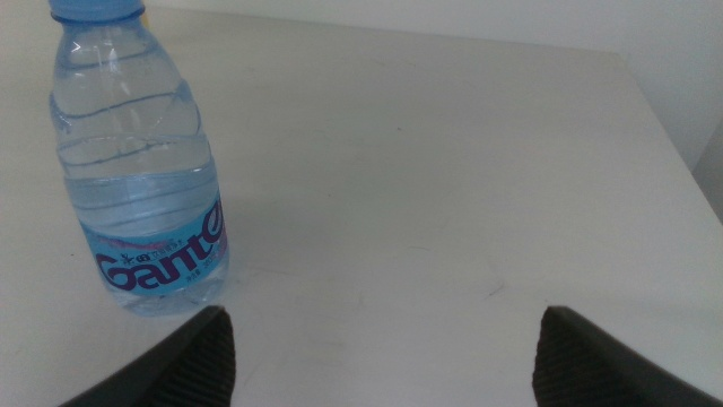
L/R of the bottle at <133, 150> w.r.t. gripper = Left
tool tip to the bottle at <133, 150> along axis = 10.0 centimeters
